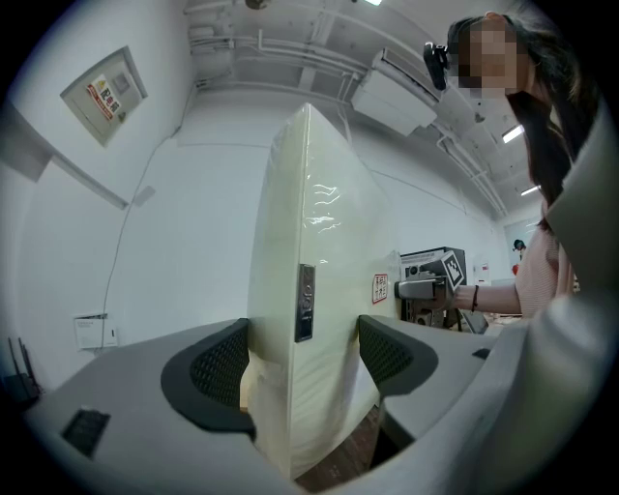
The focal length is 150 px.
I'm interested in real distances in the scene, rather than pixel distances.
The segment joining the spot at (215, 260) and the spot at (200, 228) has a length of 235 millimetres.
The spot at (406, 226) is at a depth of 1253 millimetres.
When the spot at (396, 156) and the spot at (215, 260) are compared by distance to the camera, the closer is the spot at (215, 260).
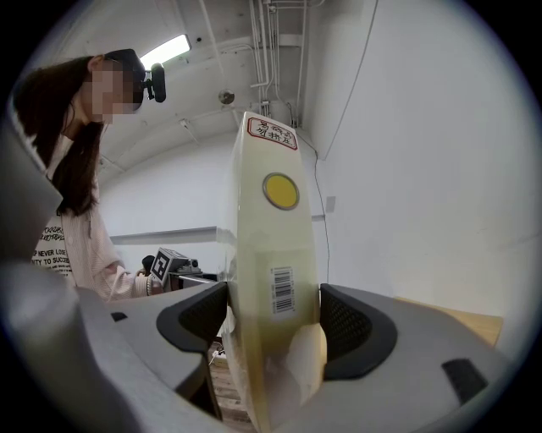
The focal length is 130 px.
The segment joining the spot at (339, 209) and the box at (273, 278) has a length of 1273 millimetres.
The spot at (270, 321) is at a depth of 75 millimetres.
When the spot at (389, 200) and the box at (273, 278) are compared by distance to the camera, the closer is the box at (273, 278).
